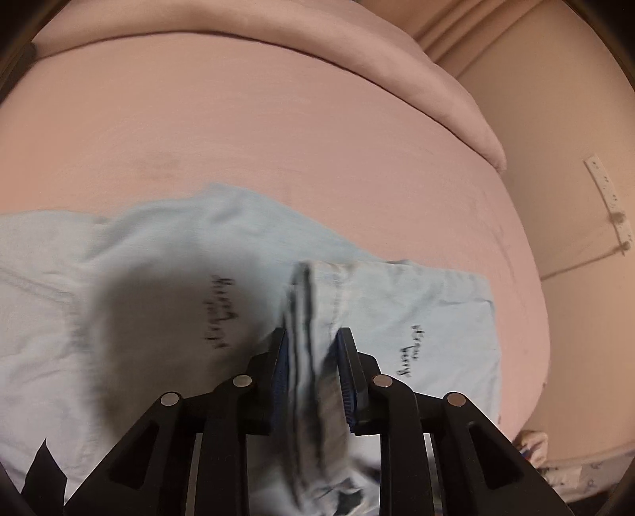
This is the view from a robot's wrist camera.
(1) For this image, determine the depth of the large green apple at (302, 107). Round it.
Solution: I don't see a large green apple.
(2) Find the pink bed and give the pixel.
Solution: (277, 139)
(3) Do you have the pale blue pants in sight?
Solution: Yes
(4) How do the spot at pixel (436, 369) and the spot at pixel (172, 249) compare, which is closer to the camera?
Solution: The closer one is the spot at pixel (172, 249).
